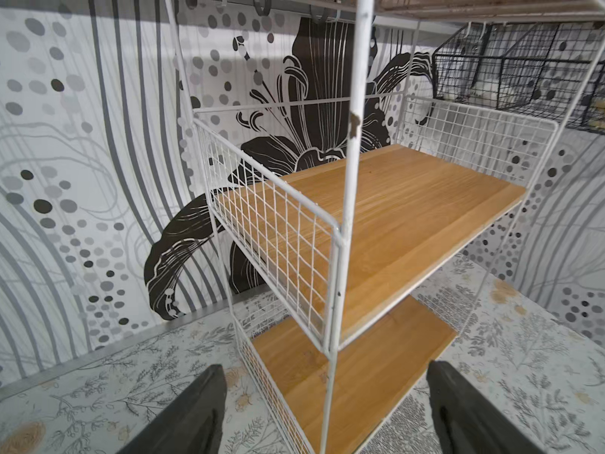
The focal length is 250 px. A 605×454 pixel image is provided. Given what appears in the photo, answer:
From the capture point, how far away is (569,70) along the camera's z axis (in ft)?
1.209

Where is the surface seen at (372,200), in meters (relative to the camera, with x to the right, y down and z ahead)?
(0.073, -0.025, 0.256)

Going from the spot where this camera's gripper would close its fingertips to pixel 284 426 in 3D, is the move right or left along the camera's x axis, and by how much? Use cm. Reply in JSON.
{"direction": "left", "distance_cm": 2.9}

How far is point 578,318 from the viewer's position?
17.89 inches

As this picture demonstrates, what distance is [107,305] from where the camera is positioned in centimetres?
40.6

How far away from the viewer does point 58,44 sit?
10.39 inches

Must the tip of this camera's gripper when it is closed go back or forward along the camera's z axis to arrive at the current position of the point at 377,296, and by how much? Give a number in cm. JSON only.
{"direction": "forward", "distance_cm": 6.8}

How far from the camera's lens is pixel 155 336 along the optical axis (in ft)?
1.378

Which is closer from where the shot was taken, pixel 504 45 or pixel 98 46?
pixel 98 46

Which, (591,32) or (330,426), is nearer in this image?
(330,426)

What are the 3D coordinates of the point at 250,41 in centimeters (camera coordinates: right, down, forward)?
(-6.3, -21.9, 33.0)

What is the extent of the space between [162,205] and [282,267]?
272mm

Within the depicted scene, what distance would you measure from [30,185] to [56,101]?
0.092 metres

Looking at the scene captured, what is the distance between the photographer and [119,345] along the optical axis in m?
0.410

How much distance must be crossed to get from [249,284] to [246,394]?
0.195m

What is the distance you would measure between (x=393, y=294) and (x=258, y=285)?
39.1 cm

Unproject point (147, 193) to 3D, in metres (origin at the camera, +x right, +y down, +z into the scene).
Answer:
(-0.206, -0.041, 0.363)

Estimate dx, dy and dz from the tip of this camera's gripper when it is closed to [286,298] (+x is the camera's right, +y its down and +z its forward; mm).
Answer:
(-18, -7, 75)

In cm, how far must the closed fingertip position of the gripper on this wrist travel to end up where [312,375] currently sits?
29.7

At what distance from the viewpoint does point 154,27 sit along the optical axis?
286 mm

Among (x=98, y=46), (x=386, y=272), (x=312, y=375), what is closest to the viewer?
(x=386, y=272)

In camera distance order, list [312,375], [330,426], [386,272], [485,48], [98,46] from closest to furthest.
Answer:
[386,272] < [98,46] < [330,426] < [312,375] < [485,48]

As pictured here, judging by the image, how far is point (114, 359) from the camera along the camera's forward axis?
392 millimetres

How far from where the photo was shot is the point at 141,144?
33.3cm

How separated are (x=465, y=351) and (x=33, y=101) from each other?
61.7 cm

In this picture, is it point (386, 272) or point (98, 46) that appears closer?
point (386, 272)

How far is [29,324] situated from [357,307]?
452 millimetres
